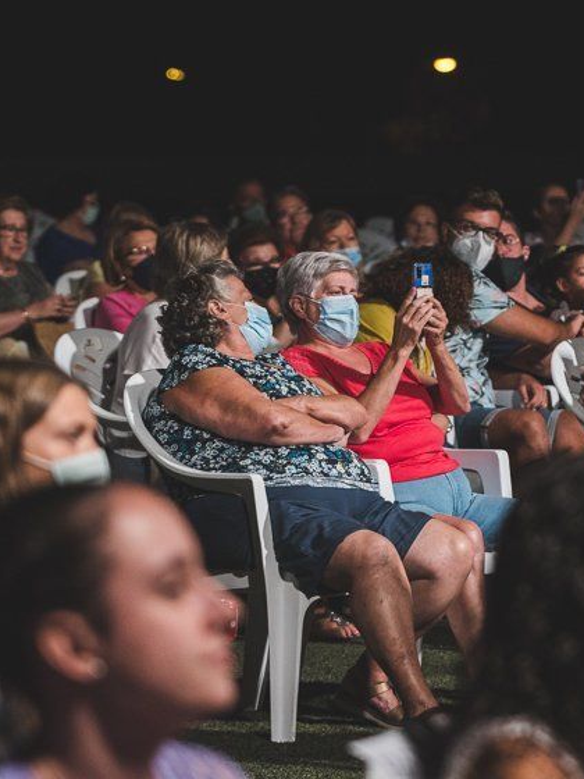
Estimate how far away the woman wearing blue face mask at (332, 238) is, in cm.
1301.7
